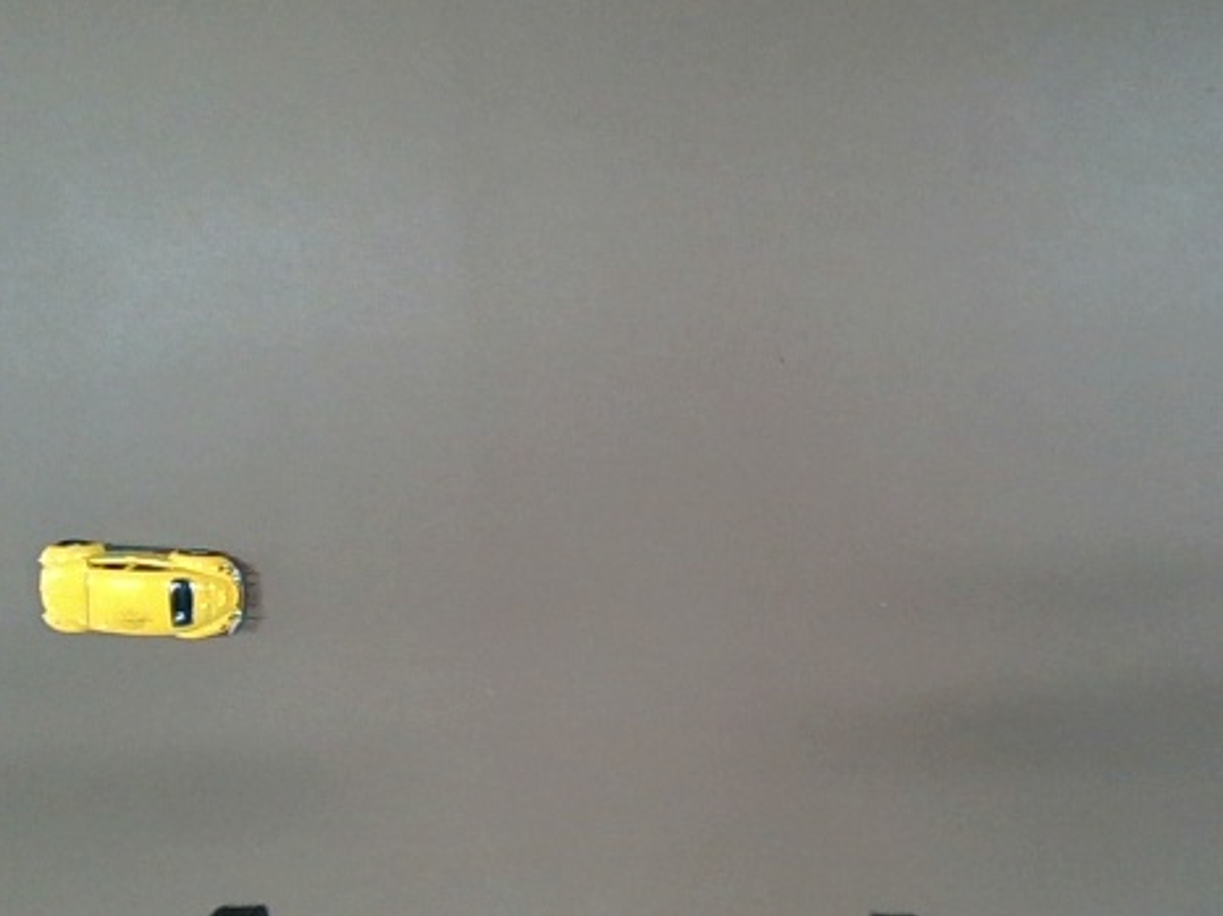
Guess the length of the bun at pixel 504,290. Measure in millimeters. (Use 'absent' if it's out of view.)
absent
